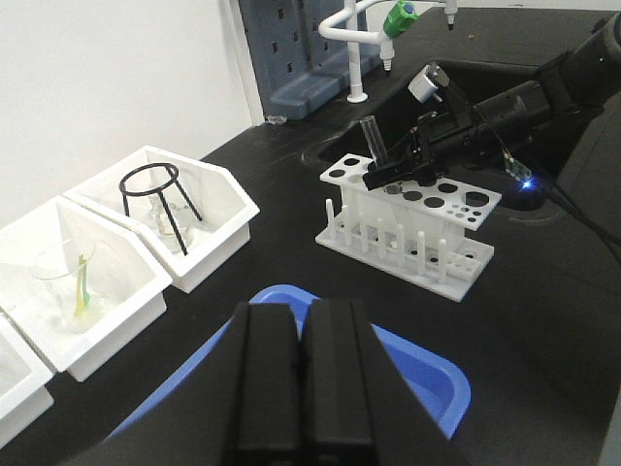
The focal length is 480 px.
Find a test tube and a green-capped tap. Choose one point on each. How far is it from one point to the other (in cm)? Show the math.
Test tube: at (370, 126), depth ≈ 56.9 cm
Green-capped tap: at (400, 21), depth ≈ 74.9 cm
Gap across the image ≈ 21.0 cm
Depth gap = 74.9 - 56.9 = 18.0 cm
Total distance = sqrt(gap across the image^2 + depth gap^2) = sqrt(21.0^2 + 18.0^2) = 27.7 cm
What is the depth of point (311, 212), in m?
0.756
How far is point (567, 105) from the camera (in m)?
0.459
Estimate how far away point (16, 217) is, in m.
0.709
